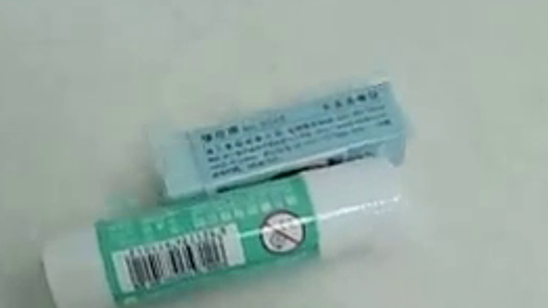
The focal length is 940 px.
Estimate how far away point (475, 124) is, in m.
0.260
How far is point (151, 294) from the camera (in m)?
0.216
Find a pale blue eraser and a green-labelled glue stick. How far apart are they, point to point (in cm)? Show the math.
Pale blue eraser: at (281, 137), depth: about 22.4 cm
Green-labelled glue stick: at (216, 244), depth: about 21.3 cm
Gap across the image: about 2.9 cm
Depth gap = 22.4 - 21.3 = 1.1 cm
Total distance = sqrt(gap across the image^2 + depth gap^2) = sqrt(2.9^2 + 1.1^2) = 3.1 cm
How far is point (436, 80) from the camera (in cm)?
26.5
